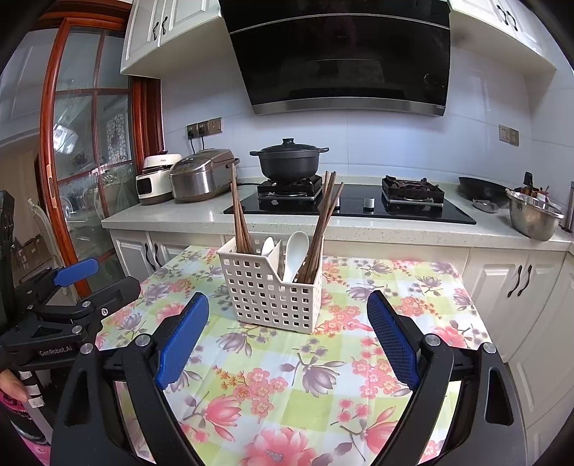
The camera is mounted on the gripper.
Query: Which object lies further away from the lens, the floral tablecloth near (x=287, y=376) or the surface at (x=218, y=411)?
a. the floral tablecloth near (x=287, y=376) b. the surface at (x=218, y=411)
Result: a
Query: 160 mm — is the white perforated utensil basket near (x=270, y=293) closer than that to the camera?
a. No b. Yes
Result: a
Query: What's the distance from my viewpoint to the surface at (x=200, y=198)?
a. 2578 mm b. 894 mm c. 1518 mm d. 4378 mm
Result: b
Query: Checking: how far is the surface at (x=301, y=374) from my camera right now?
a. 2868 mm b. 272 mm c. 1308 mm d. 596 mm
Result: b
